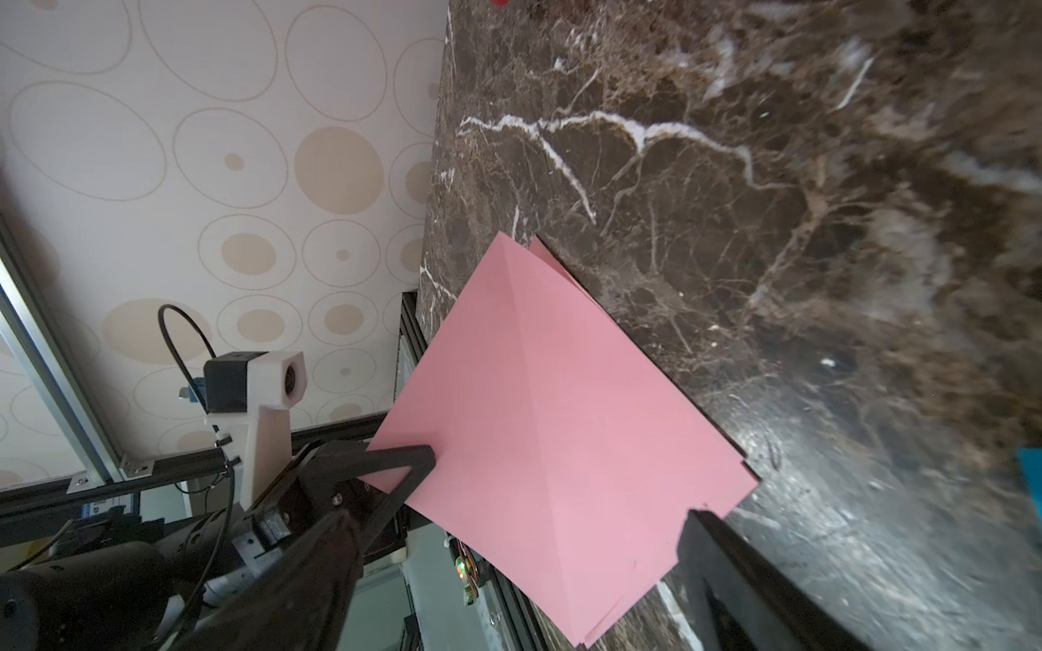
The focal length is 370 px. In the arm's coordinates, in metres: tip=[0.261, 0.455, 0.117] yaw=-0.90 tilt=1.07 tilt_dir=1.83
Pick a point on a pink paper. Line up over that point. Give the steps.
Pink paper: at (580, 455)
Going straight down, the gripper lands at: (738, 447)
Offset right in the picture ≈ -0.088 m
Offset up in the picture ≈ -0.036 m
Picture right, in the arm's axes = (cos(yaw), sin(yaw)) = (cos(-0.90), sin(-0.90)) = (0.622, -0.783)
Picture up, in the arm's axes = (-sin(yaw), cos(yaw)) = (0.783, 0.622)
Move = offset right × picture right + offset up × picture up = -0.088 × (0.622, -0.783) + (-0.036) × (0.783, 0.622) = (-0.083, 0.047) m
Goal = tip + move = (0.261, 0.455) + (-0.083, 0.047) = (0.178, 0.502) m
Distance to move = √((-0.083)² + 0.047²) = 0.095 m
Already lined up (within 0.02 m)? 0.095 ≥ 0.02, so no
